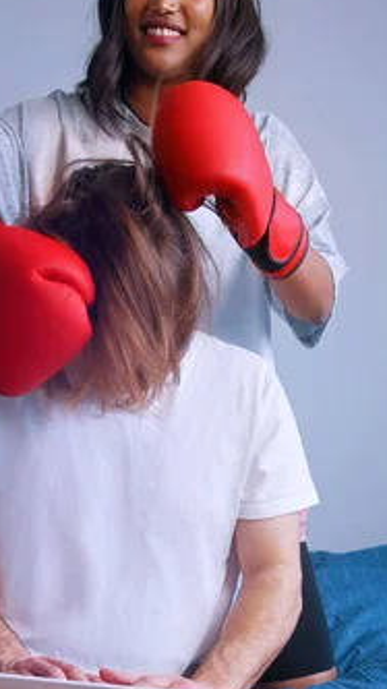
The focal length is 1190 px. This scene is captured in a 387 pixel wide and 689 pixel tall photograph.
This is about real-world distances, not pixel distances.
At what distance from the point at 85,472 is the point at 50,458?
38mm

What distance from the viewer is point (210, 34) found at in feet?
5.02

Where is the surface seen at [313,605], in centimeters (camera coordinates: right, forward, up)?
(15, 148, -33)

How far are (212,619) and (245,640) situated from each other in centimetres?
5

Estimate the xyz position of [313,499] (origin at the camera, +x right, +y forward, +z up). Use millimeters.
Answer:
(126, 1248, -163)

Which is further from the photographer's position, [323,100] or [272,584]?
[323,100]

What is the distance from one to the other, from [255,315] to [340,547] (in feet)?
3.75

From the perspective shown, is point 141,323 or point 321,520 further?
point 321,520

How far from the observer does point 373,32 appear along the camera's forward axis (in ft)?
8.23

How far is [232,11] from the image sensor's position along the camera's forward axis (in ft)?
5.06

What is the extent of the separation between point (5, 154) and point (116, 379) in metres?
0.50

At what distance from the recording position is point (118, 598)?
1131 mm

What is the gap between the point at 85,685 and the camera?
0.90 metres

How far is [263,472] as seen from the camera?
1206 millimetres

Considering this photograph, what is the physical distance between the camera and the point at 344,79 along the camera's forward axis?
2497 millimetres

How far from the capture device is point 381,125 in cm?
251

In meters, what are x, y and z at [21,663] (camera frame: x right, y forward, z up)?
(-0.16, 1.06, -0.29)

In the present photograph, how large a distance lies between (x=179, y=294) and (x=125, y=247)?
3.0 inches

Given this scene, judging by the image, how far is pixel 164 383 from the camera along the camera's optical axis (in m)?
1.21

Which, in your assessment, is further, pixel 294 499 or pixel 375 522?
pixel 375 522

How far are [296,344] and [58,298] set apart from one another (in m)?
1.42
